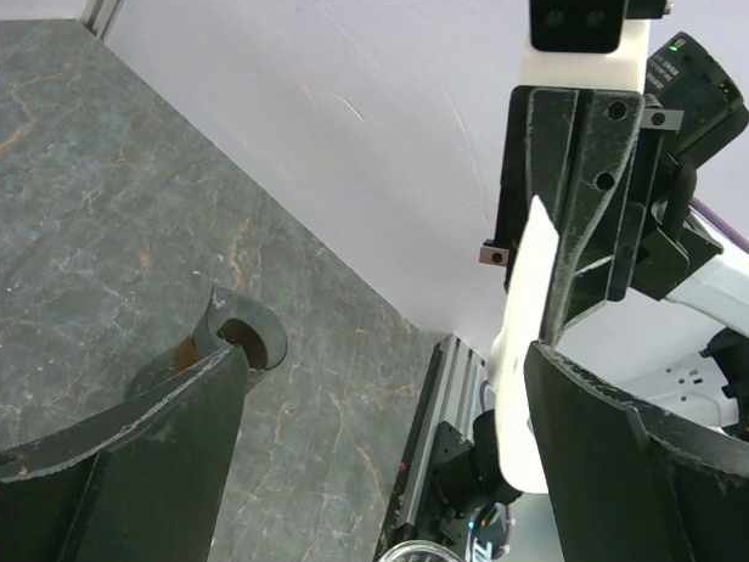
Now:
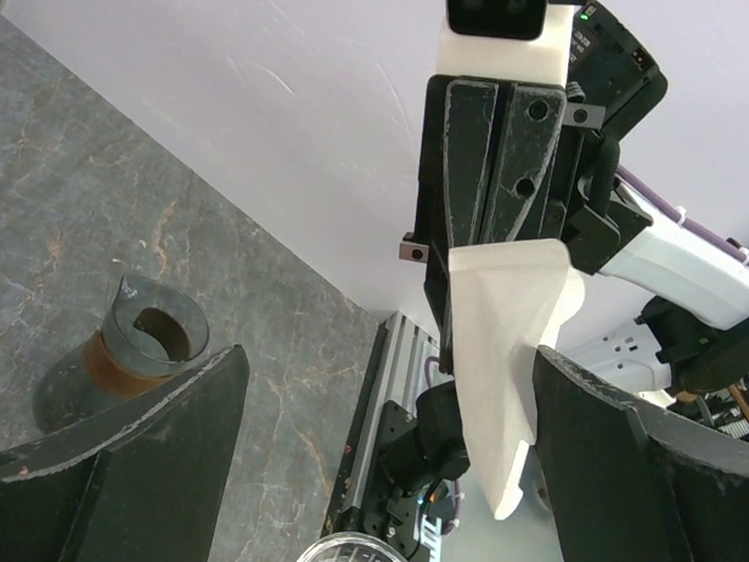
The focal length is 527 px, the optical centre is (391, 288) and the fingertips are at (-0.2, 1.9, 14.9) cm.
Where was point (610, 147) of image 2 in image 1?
[687, 175]
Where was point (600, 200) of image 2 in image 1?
[673, 224]
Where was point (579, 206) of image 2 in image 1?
[652, 228]
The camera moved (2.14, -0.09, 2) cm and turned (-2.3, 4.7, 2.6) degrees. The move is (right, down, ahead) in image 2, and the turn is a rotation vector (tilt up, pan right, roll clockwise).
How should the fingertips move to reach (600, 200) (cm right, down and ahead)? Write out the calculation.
In image 1: (673, 224)
Lens distortion: too large to triangulate
Depth ≈ 32.7 cm
Right of the camera = (x − centre x) × depth / focal length = (600 − 391) × 32.7 / 527 = 13.0 cm
Down from the camera = (y − centre y) × depth / focal length = (200 − 288) × 32.7 / 527 = -5.5 cm
From the fingertips = (right, down, depth) − fingertips = (13.0, -5.5, 32.7) − (-0.2, 1.9, 14.9) = (13.2, -7.4, 17.8) cm
Between the fingers? no
